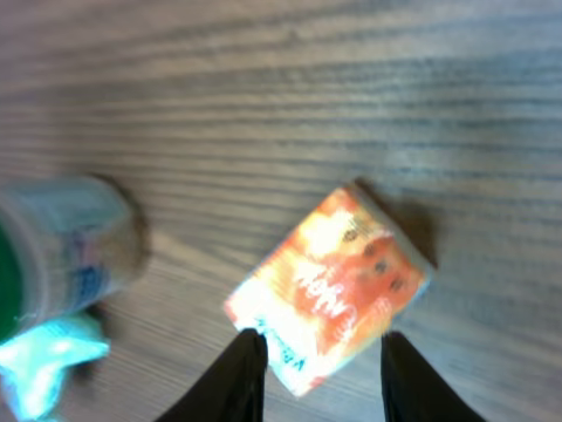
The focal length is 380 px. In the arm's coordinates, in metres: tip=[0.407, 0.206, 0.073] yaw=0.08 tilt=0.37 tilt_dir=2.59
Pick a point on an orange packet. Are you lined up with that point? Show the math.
Orange packet: pixel (321, 298)
Where the gripper would land: (370, 280)
Offset right in the image: about -0.019 m
Offset up in the image: about -0.009 m
Image right, in the arm's axes = (cos(yaw), sin(yaw)) = (cos(0.08), sin(0.08)) = (0.997, 0.080)
Image up, in the arm's axes = (-sin(yaw), cos(yaw)) = (-0.080, 0.997)
Move = offset right * image right + offset up * image up = -0.019 * (0.997, 0.080) + (-0.009) * (-0.080, 0.997) = (-0.018, -0.010) m
Target = tip + move = (0.407, 0.206) + (-0.018, -0.010) = (0.389, 0.196) m
Length of the move = sqrt((-0.018)^2 + (-0.010)^2) = 0.021 m
Lined up (within 0.02 m)? 0.021 >= 0.02, so no
